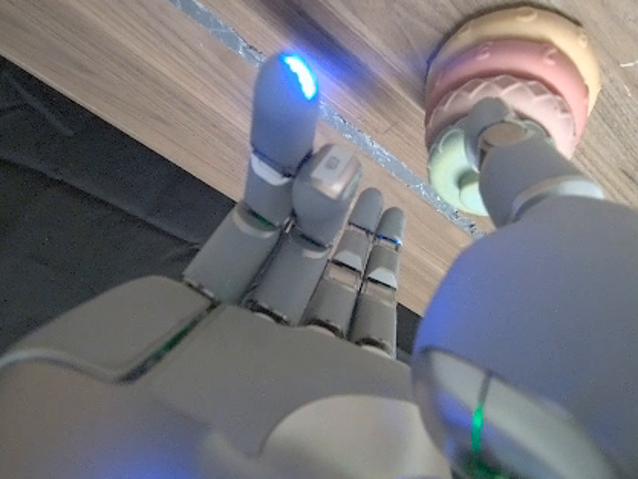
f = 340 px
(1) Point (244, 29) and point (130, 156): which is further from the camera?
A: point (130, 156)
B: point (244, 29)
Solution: A
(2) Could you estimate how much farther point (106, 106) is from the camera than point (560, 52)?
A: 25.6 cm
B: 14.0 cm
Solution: A
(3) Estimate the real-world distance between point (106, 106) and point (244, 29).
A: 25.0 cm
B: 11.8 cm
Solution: A
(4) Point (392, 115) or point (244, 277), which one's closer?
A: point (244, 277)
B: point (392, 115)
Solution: A
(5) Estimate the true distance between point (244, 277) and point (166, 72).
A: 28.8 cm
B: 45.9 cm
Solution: A
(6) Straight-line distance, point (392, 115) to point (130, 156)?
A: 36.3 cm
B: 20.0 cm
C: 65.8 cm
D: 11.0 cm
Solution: A
